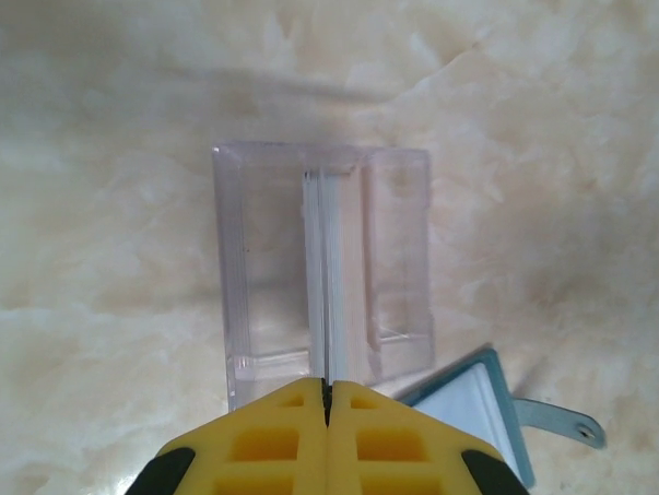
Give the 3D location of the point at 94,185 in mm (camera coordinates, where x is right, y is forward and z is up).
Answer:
(-104, 187, 27)

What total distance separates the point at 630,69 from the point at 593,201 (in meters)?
0.101

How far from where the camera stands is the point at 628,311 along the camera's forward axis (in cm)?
32.5

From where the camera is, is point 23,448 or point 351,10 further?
point 351,10

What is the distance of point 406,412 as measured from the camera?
0.248 feet

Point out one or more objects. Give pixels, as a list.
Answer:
- clear plastic case (256, 254)

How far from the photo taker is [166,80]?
0.641 feet

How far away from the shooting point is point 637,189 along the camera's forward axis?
320 millimetres

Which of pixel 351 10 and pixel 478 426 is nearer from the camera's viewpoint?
pixel 351 10

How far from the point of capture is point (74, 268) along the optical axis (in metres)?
0.186

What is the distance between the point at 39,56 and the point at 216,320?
0.138 metres

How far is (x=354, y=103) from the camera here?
23.1 centimetres

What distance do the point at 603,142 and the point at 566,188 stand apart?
48 millimetres

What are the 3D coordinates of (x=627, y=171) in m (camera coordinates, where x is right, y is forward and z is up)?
(0.219, 0.315, 0.056)

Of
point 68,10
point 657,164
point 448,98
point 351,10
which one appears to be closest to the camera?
point 68,10

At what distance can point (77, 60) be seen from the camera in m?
0.181

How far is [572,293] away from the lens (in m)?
0.301

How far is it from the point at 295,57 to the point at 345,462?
20.3 centimetres
